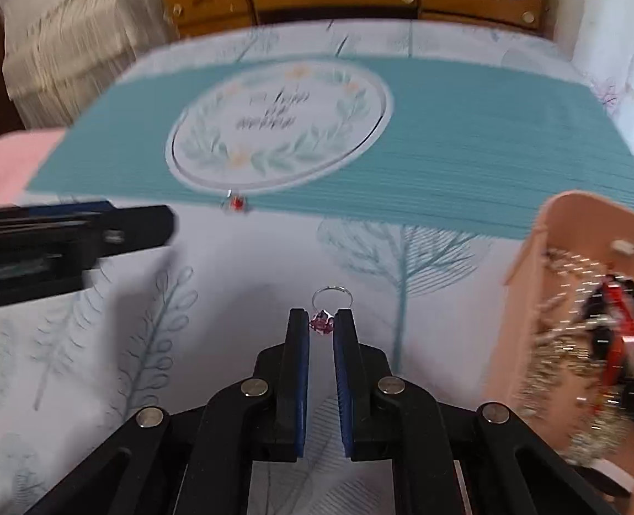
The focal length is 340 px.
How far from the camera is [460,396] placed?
0.442 feet

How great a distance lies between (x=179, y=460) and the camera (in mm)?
65

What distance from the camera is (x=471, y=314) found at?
0.155 meters

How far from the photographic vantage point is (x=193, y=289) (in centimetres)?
18.8

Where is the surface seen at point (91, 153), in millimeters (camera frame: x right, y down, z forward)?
(-254, -114, 306)

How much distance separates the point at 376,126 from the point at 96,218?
20.9 cm

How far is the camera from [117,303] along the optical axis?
19.0cm

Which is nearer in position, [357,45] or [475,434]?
[475,434]

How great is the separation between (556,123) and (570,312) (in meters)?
0.186

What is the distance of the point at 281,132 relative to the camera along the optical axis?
0.841ft

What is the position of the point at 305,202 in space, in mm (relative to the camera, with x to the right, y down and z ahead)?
(-7, -34, 210)

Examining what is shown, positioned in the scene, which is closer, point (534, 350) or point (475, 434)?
point (475, 434)

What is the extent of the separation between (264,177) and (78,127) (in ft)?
1.130

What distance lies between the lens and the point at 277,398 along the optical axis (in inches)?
3.25

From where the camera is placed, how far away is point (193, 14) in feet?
2.838

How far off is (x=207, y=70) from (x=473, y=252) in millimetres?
373

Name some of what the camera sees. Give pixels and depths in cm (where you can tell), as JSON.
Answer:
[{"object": "pink stone", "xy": [324, 315]}, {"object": "red stone", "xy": [235, 203], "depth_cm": 21.2}]

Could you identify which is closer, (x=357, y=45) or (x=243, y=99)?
(x=243, y=99)
